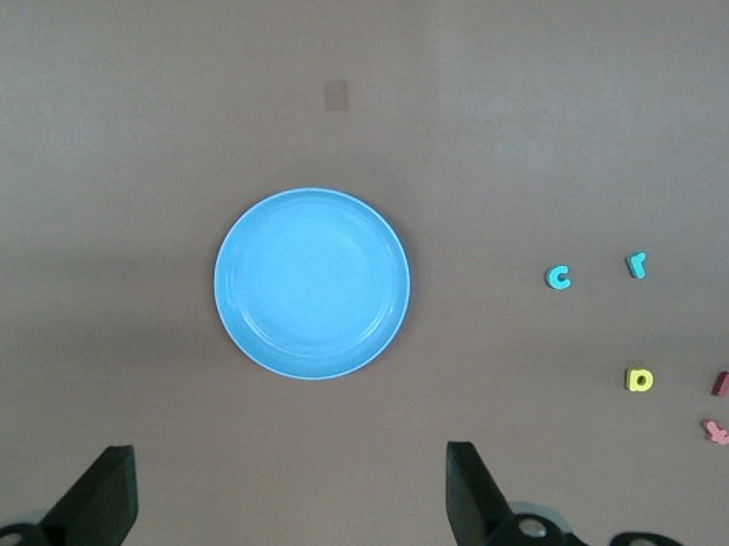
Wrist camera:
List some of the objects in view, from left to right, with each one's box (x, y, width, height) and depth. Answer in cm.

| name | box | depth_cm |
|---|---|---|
| blue plate | [214, 187, 196, 193] | 55.4 |
| blue letter | [546, 265, 26, 26] | 54.9 |
| yellow letter | [626, 368, 28, 25] | 56.8 |
| blue letter | [626, 251, 20, 29] | 54.8 |

